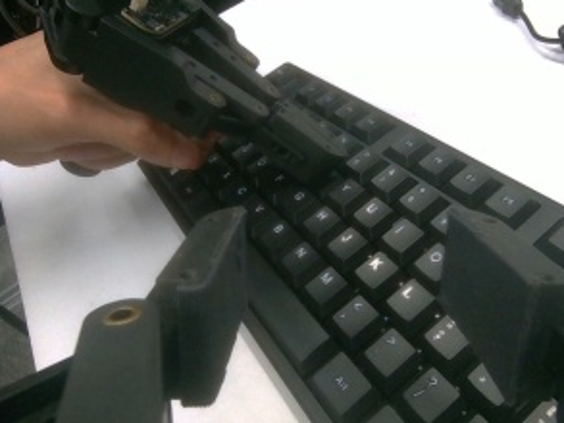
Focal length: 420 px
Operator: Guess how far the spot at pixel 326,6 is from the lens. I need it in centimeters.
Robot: 39.0
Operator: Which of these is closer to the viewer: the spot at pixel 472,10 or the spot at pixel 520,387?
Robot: spot at pixel 520,387
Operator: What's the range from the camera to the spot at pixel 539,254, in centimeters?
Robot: 7.3
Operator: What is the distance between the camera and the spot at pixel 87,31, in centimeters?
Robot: 16.5
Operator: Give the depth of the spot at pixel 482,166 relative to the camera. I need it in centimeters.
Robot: 18.5
